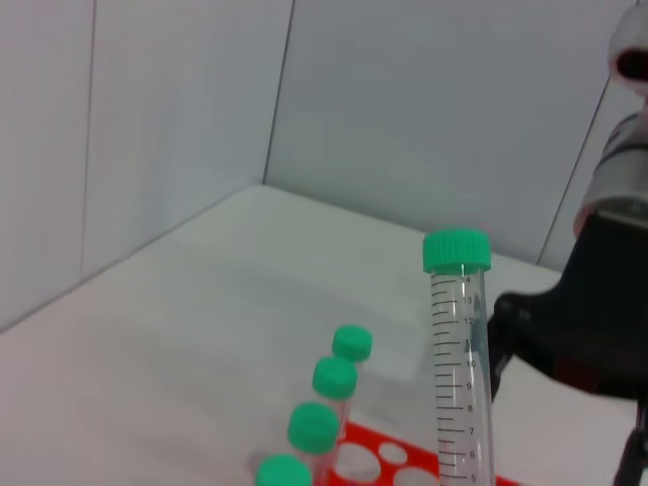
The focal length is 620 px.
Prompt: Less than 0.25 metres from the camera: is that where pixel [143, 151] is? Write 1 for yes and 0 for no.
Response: 0

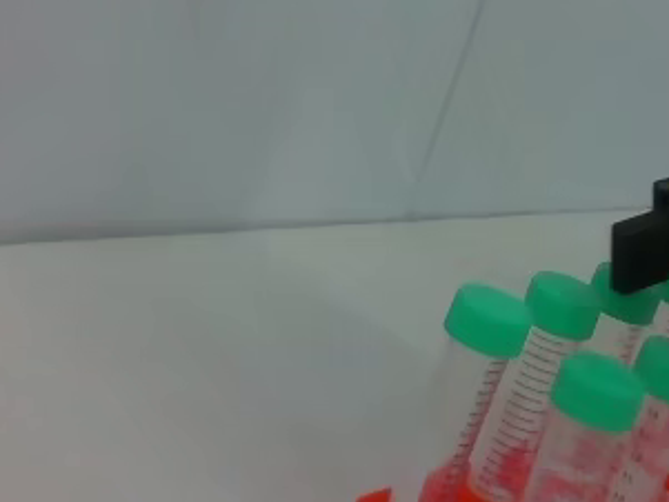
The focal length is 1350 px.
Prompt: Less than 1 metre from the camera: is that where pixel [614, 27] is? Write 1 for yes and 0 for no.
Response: 1

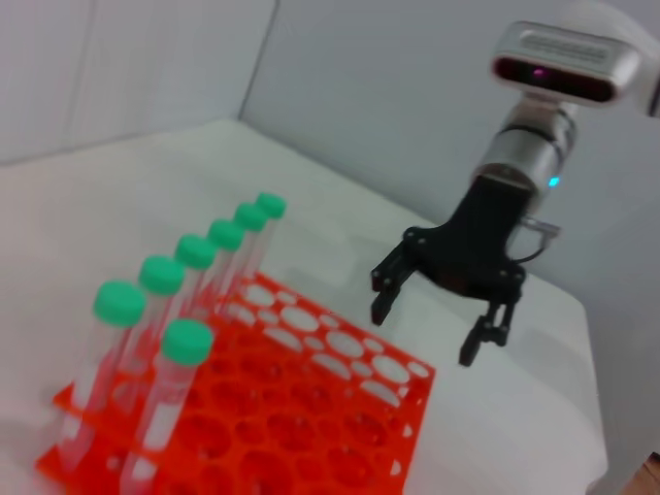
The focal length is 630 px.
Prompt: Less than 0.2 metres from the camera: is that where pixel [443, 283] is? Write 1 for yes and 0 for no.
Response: 0

